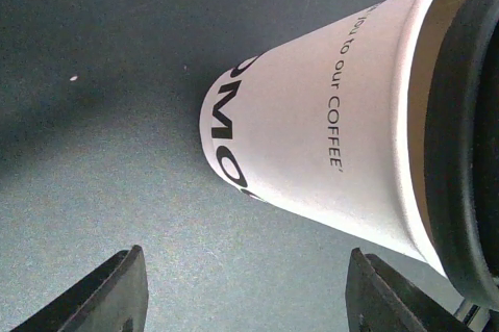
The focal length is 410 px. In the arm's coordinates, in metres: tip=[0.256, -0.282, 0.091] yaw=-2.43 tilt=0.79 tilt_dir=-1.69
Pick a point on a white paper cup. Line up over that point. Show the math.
White paper cup: at (312, 127)
Going straight down, the gripper lands at: (124, 224)
Offset right in the picture ≈ 0.023 m
Offset up in the picture ≈ 0.036 m
Picture right, in the arm's axes = (cos(yaw), sin(yaw)) = (cos(-2.43), sin(-2.43)) = (-0.757, -0.653)
Picture up, in the arm's axes = (-sin(yaw), cos(yaw)) = (0.653, -0.757)
Move = offset right · picture right + offset up · picture up = 0.023 · (-0.757, -0.653) + 0.036 · (0.653, -0.757) = (0.006, -0.042) m
Target = tip + move = (0.256, -0.282) + (0.006, -0.042) = (0.262, -0.324) m
Length of the move = √(0.006² + (-0.042)²) = 0.042 m
Lined up before moving (within 0.02 m)? 0.042 ≥ 0.02, so no
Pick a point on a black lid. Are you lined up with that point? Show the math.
Black lid: at (459, 109)
Going straight down, the gripper lands at: (124, 224)
Offset right in the picture ≈ 0.027 m
Offset up in the picture ≈ 0.037 m
Picture right, in the arm's axes = (cos(yaw), sin(yaw)) = (cos(-2.43), sin(-2.43)) = (-0.757, -0.653)
Picture up, in the arm's axes = (-sin(yaw), cos(yaw)) = (0.653, -0.757)
Move = offset right · picture right + offset up · picture up = 0.027 · (-0.757, -0.653) + 0.037 · (0.653, -0.757) = (0.004, -0.046) m
Target = tip + move = (0.256, -0.282) + (0.004, -0.046) = (0.260, -0.328) m
Length of the move = √(0.004² + (-0.046)²) = 0.046 m
Lined up (within 0.02 m)? 0.046 ≥ 0.02, so no
